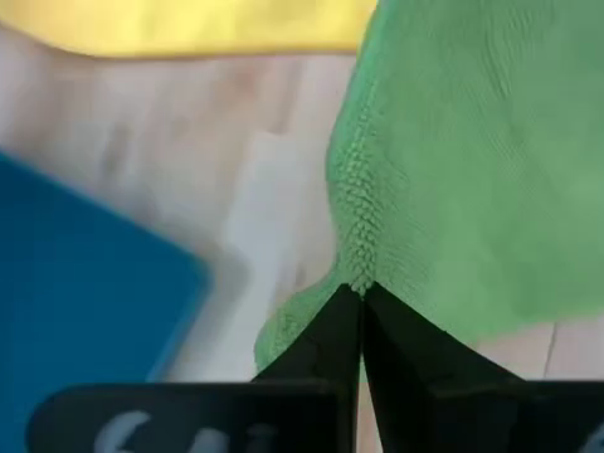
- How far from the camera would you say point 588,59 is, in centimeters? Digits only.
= 25.6
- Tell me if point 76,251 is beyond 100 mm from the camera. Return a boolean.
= True
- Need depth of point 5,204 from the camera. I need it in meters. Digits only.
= 0.264
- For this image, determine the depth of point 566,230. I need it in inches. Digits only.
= 9.9
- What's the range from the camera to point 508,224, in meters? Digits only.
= 0.250
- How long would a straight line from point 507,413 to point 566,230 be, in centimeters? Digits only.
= 26.3
